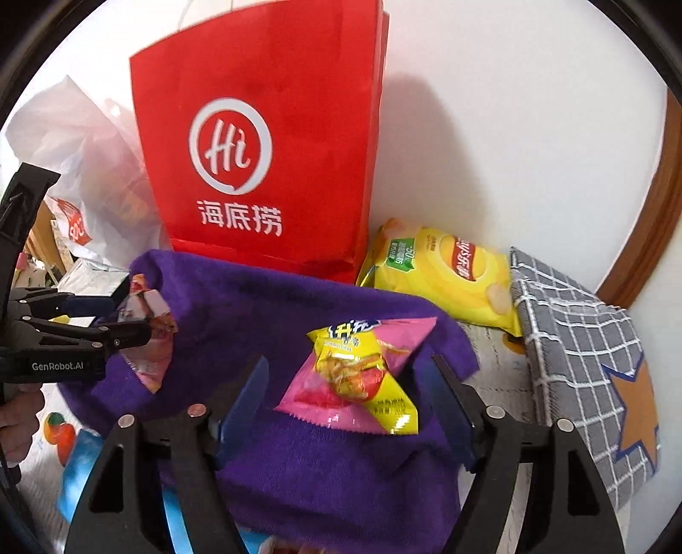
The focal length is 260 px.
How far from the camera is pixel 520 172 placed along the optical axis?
246 mm

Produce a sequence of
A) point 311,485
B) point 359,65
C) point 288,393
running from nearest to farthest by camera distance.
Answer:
point 359,65
point 311,485
point 288,393

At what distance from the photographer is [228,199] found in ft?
0.665

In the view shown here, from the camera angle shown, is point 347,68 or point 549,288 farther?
point 549,288

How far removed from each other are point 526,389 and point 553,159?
274 millimetres

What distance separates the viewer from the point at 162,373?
179mm

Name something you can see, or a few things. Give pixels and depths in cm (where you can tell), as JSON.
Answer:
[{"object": "tall red paper bag", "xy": [264, 141], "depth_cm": 16.1}, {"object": "grey checked cloth box", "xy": [583, 353]}, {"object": "pink-and-yellow snack packet", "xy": [362, 375], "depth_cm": 15.3}, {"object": "yellow chips bag", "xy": [443, 273], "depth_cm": 25.0}]

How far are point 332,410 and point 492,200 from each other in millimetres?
296

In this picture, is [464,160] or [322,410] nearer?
[322,410]

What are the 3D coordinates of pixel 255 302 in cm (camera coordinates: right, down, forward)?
(-9.1, 1.2, 25.0)

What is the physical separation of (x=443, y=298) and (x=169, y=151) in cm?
29.6

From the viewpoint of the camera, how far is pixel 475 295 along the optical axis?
0.801ft

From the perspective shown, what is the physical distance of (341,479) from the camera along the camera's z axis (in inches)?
5.62

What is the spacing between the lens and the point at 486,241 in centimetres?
31.8

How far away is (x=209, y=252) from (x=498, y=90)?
36.4 cm

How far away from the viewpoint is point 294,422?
17.5cm

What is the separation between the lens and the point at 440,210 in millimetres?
304

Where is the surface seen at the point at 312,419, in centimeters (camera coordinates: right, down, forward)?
(-2.3, 8.8, 16.3)
